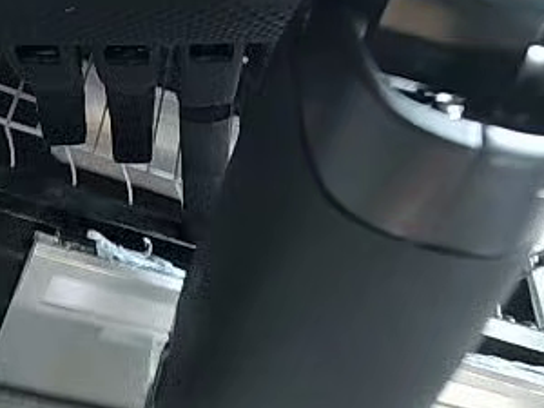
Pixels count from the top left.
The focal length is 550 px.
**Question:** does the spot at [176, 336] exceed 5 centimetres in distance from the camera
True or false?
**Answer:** True.

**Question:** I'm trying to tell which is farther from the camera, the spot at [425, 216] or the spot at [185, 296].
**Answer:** The spot at [185, 296].

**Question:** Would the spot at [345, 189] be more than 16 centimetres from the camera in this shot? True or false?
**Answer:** False.

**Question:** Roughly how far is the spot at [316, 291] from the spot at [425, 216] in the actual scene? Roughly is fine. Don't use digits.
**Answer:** Two centimetres.

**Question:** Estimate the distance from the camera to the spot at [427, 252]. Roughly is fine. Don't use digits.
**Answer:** Seven centimetres.

